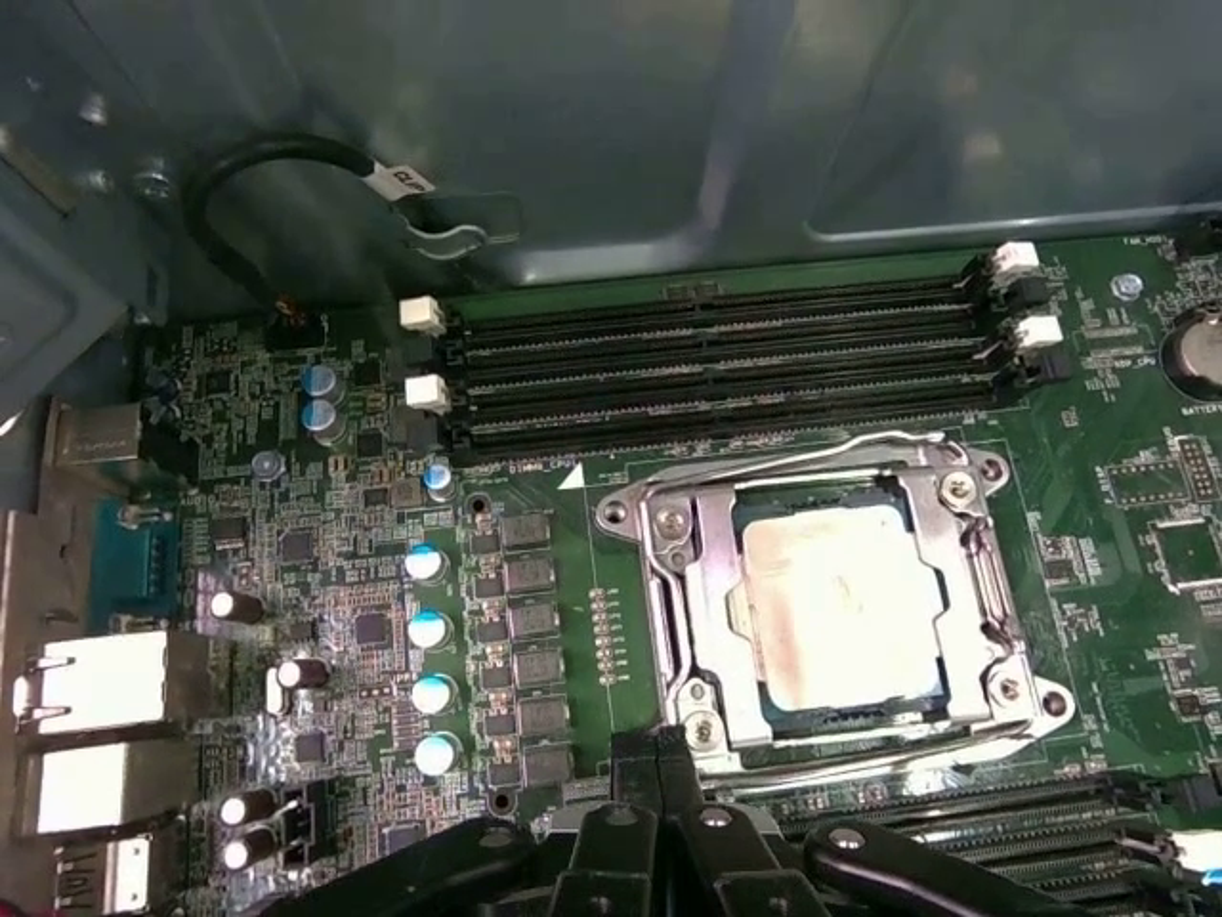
Measured across, the silver cpu cover at (833, 619) comes to 0.082m.
The depth of the silver cpu cover at (833, 619) is 0.169m.
